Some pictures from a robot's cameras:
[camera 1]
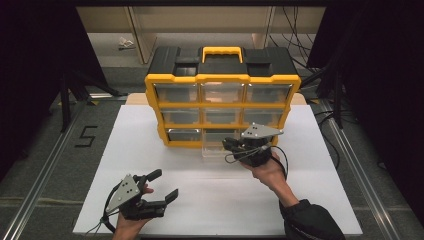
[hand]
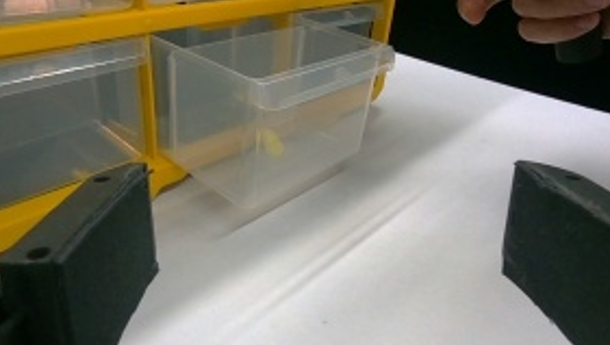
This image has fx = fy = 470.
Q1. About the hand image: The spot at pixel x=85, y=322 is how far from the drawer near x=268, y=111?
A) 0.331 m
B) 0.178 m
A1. B)

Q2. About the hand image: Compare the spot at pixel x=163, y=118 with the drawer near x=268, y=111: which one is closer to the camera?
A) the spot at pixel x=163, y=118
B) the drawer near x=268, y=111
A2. B)

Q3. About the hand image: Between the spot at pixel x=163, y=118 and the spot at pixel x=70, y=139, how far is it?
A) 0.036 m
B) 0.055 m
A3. B)

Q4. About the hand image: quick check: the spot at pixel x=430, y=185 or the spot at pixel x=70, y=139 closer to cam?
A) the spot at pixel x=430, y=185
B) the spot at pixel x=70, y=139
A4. B)

